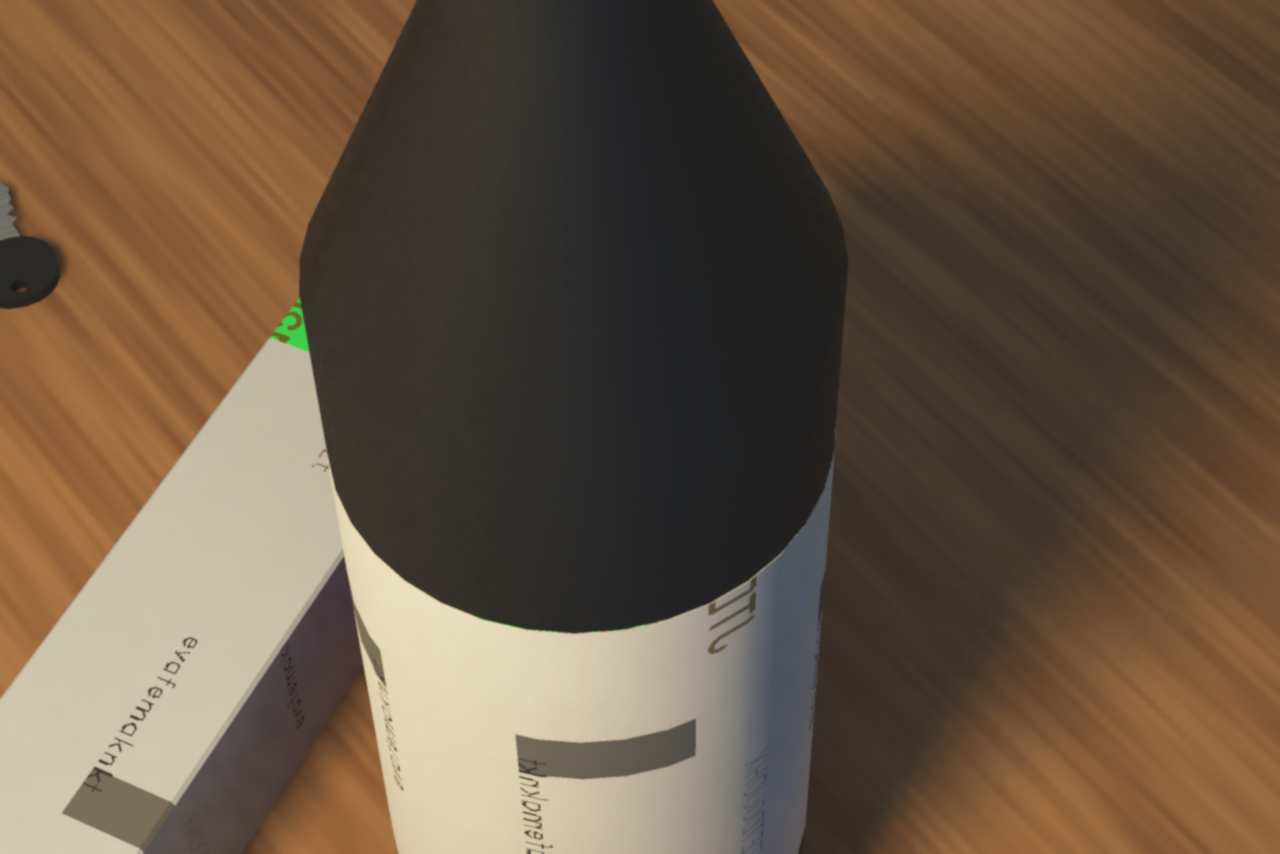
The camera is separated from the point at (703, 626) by thirty-seven centimetres.
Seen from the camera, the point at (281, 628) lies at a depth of forty-nine centimetres.
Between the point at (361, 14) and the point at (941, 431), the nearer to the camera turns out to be the point at (941, 431).
